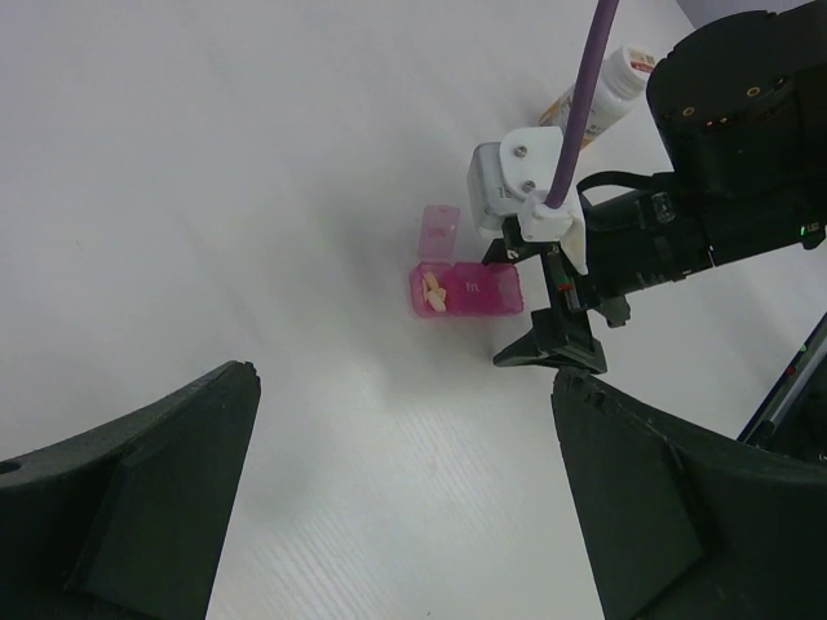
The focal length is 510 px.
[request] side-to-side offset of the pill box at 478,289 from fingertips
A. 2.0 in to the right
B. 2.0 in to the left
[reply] A.
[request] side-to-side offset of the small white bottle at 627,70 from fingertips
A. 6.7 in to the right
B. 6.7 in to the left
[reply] A.
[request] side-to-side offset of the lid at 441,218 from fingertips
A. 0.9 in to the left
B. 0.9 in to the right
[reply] B.
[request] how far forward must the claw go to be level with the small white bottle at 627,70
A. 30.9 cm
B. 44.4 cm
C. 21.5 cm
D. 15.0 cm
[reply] A.
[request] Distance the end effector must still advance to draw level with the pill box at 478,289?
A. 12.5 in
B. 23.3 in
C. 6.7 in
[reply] C.
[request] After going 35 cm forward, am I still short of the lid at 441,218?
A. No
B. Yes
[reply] A.
